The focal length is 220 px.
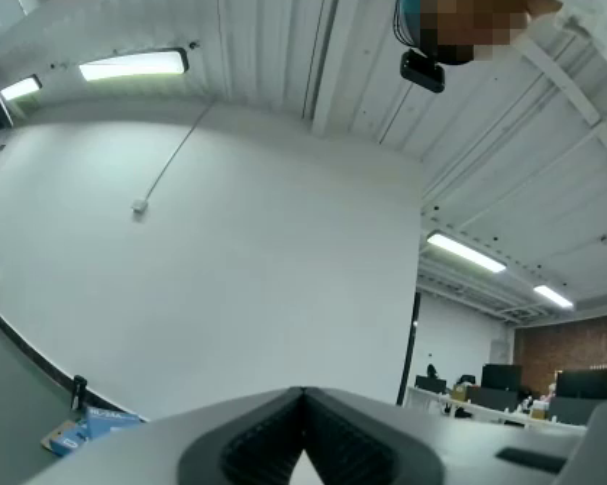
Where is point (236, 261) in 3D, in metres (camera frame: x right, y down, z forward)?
(-0.384, 0.103, 1.230)

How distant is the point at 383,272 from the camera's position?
131.5 cm

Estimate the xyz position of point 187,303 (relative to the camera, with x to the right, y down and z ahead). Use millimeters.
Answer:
(-648, 321, 1100)

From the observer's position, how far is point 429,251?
9.572ft

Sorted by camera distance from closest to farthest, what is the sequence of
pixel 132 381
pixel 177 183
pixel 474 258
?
pixel 132 381 → pixel 177 183 → pixel 474 258

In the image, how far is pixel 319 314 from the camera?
116.2 centimetres

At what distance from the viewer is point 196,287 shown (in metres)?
1.142

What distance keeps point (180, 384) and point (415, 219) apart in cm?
185.1

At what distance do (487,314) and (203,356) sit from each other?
580.2 cm

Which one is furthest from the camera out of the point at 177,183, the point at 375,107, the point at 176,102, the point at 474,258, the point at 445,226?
the point at 445,226

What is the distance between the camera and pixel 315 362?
105.3 cm

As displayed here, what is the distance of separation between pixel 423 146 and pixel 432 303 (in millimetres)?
3417

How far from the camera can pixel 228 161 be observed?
1.515m

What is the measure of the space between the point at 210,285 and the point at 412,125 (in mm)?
1875

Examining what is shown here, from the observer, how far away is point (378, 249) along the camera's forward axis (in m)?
1.377

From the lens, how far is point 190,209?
4.377 ft

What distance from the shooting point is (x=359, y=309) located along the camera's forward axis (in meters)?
1.203

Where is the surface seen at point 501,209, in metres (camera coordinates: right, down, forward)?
(2.089, -0.441, 1.872)

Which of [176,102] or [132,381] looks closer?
[132,381]

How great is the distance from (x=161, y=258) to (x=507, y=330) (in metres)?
6.839

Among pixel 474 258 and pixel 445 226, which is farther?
pixel 445 226

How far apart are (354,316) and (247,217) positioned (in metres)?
0.878
